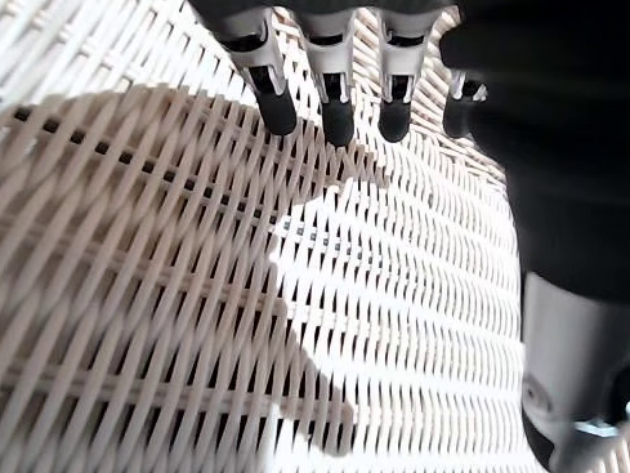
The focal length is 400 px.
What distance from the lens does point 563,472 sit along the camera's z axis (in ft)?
0.270

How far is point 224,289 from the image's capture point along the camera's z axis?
0.122 m

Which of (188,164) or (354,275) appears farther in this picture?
(354,275)

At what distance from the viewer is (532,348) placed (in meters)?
0.072

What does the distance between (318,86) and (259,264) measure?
6.1cm

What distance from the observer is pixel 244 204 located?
0.136m

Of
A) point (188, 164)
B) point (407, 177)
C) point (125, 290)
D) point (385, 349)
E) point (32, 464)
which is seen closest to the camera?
point (32, 464)

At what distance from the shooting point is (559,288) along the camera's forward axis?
0.062m

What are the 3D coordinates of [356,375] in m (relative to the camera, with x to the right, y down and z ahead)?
(0.015, 0.049, 0.139)

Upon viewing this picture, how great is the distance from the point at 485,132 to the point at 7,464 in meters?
0.109

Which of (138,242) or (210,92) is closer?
(138,242)

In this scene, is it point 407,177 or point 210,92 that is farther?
point 407,177

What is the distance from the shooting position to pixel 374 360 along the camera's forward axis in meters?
0.146

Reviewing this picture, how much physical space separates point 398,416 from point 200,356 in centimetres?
7.7

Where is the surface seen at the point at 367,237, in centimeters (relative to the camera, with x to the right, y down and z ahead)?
(2.2, 0.1, 16.6)

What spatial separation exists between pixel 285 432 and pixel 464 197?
16.2 cm

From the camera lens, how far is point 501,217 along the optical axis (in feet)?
0.800

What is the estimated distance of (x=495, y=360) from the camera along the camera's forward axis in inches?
7.45

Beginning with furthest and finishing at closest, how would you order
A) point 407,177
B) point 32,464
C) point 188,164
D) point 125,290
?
point 407,177, point 188,164, point 125,290, point 32,464

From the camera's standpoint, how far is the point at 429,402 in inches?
6.07

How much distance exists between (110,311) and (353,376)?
0.079 metres

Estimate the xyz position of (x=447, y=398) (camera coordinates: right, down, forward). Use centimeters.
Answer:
(5.5, 6.7, 16.1)

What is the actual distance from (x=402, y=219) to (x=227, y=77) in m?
0.094
